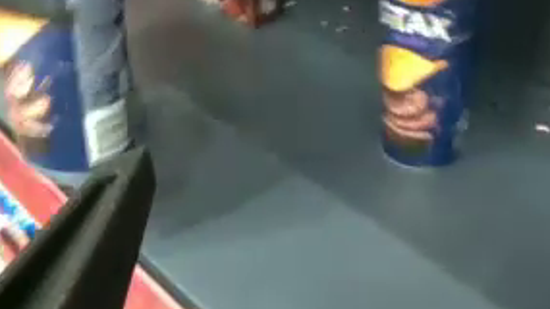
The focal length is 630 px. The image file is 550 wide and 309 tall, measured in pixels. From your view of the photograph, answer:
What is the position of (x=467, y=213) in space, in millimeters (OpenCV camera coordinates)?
(138, 42, 433)

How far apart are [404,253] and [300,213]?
8.0 cm

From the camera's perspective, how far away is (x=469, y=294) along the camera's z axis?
38.5 cm

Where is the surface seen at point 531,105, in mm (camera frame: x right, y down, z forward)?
(209, -40, 493)

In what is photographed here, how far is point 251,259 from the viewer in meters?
0.421

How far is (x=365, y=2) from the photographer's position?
58.3cm

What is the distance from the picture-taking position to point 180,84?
57.5 cm

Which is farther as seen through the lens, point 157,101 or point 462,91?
point 157,101

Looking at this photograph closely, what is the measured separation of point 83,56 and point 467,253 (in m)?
0.265

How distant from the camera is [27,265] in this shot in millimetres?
94

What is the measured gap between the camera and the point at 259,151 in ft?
1.638

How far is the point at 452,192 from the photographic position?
0.450 metres

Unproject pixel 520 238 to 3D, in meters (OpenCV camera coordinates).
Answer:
(0.169, 0.058, 0.413)

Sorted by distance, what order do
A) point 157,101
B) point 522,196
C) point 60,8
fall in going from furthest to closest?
point 157,101
point 522,196
point 60,8

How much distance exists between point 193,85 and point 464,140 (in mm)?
239

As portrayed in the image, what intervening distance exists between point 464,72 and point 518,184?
0.095 m

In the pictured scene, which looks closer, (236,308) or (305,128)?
(236,308)

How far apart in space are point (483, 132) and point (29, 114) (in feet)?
1.072

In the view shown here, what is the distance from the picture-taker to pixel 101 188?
0.367 feet

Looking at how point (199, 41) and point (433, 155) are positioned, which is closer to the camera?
point (433, 155)

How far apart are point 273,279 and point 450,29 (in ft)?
0.653

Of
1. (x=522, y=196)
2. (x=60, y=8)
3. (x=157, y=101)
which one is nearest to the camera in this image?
(x=60, y=8)

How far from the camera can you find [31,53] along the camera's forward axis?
0.364 metres
